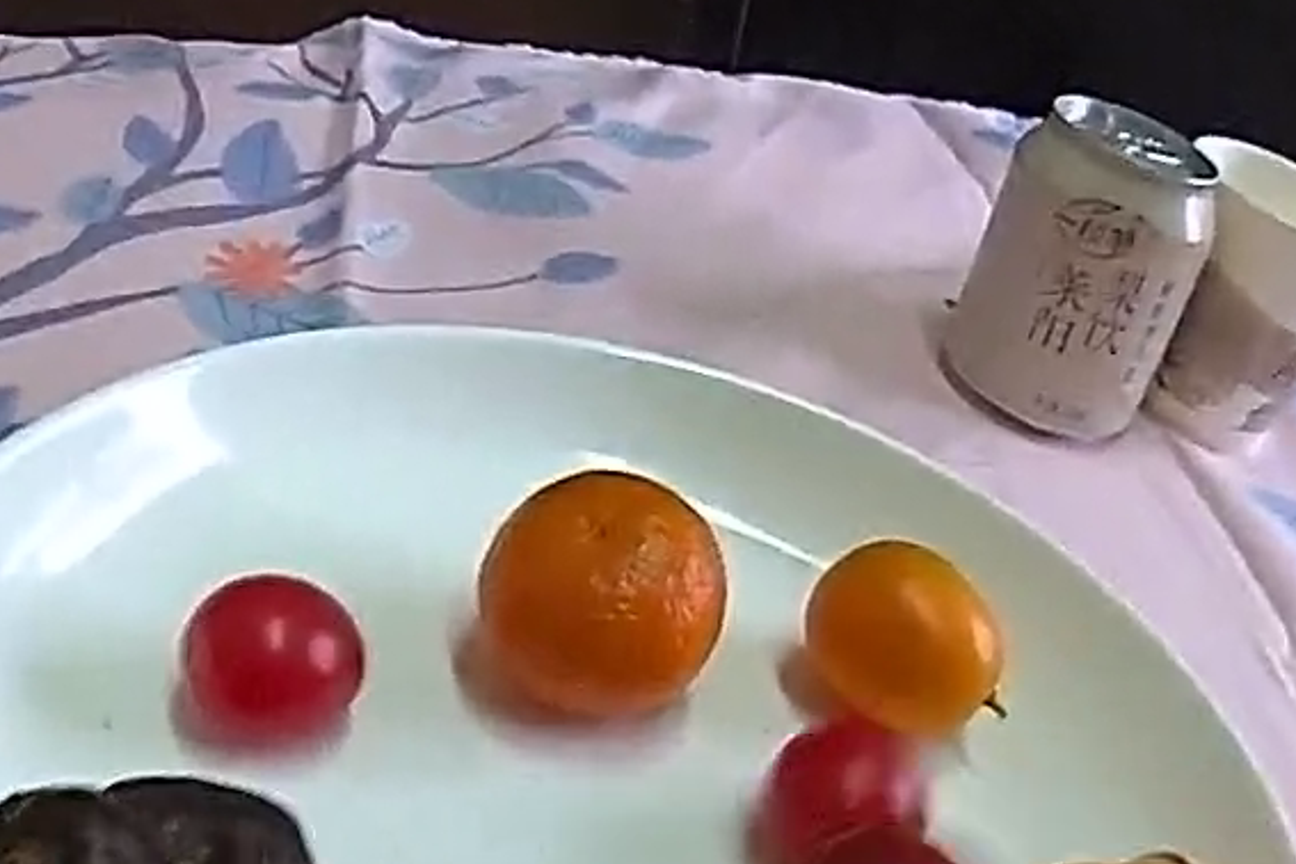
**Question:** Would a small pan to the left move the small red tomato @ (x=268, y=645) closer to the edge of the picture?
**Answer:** no

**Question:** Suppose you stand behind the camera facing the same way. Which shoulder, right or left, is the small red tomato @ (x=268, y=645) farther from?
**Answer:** right

